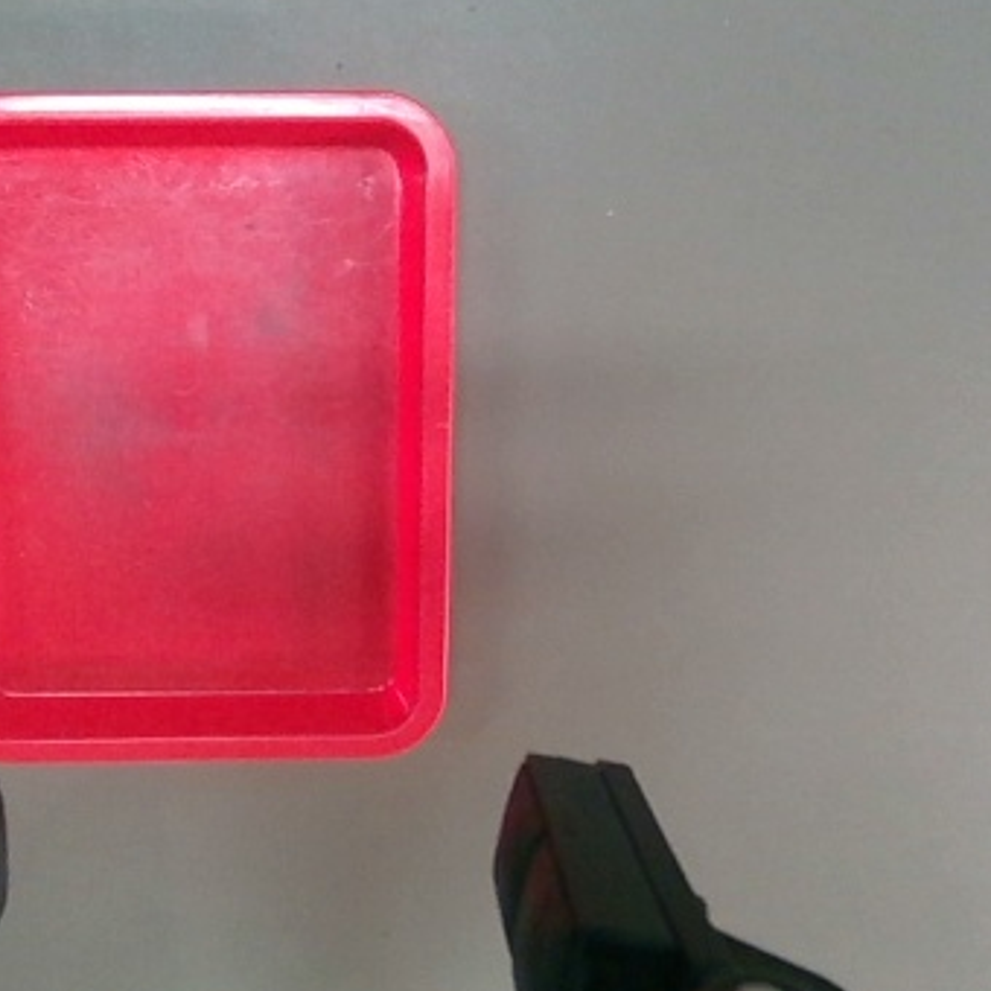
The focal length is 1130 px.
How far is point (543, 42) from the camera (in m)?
0.54
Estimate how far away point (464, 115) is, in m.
0.54
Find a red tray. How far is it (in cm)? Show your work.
Location: (173, 310)
Endpoints: (169, 98), (176, 757)
Size in pixels = √((176 - 169)² + (757 - 98)²) = 659 px
Real size ≈ 32.7 cm
Depth = focal length × real size / size in pixels = 1130 × 32.7 / 659 = 56.1 cm
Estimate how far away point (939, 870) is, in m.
0.64
